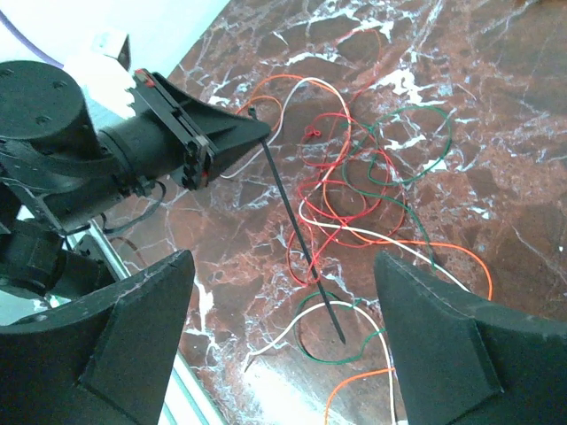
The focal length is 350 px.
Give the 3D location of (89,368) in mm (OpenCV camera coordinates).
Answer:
(-39, 30, 67)

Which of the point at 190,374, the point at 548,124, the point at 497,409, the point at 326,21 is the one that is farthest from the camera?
the point at 326,21

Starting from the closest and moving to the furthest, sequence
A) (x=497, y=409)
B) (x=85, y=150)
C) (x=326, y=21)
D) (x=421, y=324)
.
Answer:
(x=497, y=409) < (x=421, y=324) < (x=85, y=150) < (x=326, y=21)

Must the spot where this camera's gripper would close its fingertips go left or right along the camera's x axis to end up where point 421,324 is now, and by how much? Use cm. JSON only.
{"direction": "right", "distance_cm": 4.2}

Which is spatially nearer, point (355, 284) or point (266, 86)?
point (355, 284)

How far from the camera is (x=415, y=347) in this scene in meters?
0.096

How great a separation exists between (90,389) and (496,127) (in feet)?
1.214

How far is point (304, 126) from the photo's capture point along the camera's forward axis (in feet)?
1.474

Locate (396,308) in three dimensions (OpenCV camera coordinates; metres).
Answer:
(0.036, 0.030, 0.113)

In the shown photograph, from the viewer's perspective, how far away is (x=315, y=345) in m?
0.320

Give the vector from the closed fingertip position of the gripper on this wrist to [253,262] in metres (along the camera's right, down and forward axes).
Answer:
(-0.031, 0.036, 0.246)

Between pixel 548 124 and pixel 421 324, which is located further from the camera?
pixel 548 124

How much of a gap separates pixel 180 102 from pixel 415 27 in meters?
0.310

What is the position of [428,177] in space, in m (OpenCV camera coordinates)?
(0.139, -0.037, 0.337)

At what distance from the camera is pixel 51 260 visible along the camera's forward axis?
0.426 m

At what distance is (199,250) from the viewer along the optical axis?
17.52 inches

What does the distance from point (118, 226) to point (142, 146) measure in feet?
1.075

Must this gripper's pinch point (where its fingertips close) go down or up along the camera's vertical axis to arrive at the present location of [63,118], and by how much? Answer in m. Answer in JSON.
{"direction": "up", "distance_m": 0.077}

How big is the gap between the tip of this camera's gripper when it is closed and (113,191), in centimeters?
18.4

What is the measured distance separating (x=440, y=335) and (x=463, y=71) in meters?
0.375

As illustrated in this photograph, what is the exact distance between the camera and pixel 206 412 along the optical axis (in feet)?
1.123

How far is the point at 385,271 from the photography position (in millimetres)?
124

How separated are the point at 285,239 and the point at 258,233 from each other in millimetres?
40

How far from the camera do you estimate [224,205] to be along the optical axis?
45.8 cm

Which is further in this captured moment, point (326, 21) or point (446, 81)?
point (326, 21)

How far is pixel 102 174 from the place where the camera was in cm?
24.4

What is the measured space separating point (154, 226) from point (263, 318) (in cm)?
24.5
